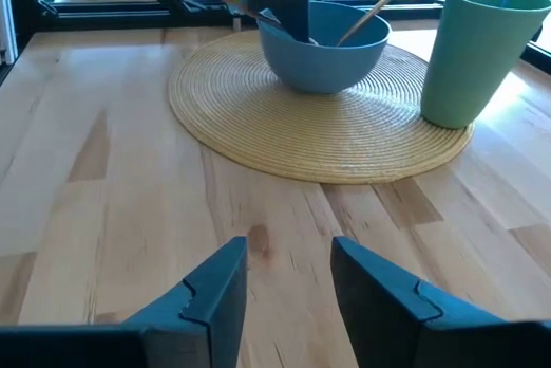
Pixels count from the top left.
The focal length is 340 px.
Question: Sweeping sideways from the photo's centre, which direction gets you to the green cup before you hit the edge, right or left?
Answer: right

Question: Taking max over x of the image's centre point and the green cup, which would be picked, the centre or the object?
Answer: the object

